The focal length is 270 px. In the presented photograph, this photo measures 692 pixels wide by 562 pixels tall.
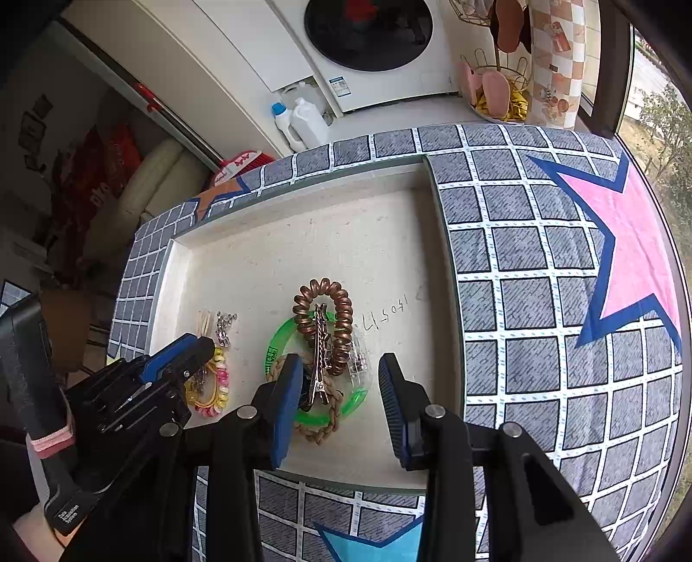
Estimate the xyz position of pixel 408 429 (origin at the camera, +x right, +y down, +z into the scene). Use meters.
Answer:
(0.021, 0.041, 0.071)

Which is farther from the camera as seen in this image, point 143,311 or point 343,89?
point 343,89

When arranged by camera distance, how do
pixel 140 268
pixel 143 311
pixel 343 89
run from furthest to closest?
pixel 343 89, pixel 140 268, pixel 143 311

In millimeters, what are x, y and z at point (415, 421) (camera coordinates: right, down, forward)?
(24, 39, 74)

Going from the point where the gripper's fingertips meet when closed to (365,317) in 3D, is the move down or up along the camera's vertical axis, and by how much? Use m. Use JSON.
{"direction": "up", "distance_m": 0.022}

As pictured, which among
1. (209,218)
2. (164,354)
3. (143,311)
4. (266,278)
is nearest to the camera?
(164,354)

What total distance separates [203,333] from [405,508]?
222 millimetres

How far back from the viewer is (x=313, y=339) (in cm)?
16.3

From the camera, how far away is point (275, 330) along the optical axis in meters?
0.205

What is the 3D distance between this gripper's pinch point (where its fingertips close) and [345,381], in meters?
0.038

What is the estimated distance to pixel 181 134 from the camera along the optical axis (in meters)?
0.879

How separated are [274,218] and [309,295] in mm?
112

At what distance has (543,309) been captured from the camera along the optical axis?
0.134m

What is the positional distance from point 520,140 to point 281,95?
1.294 meters

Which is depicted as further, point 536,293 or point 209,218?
point 209,218

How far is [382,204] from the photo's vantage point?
0.204 m

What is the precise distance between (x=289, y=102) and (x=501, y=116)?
956 millimetres

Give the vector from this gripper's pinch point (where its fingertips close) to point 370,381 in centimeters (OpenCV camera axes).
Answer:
(1.9, 1.8, 3.2)

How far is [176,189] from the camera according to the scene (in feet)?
3.290

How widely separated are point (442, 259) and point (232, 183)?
268 millimetres

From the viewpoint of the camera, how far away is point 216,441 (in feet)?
0.203

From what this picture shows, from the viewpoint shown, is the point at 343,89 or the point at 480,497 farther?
the point at 343,89

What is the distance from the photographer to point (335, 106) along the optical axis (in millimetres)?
1088

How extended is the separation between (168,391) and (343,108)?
4.539 feet

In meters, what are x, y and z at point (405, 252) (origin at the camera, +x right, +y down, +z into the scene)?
(0.047, -0.030, 0.183)

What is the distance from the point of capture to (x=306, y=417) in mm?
158

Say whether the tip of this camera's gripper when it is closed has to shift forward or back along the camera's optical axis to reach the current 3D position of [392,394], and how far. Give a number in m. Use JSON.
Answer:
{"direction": "back", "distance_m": 0.037}
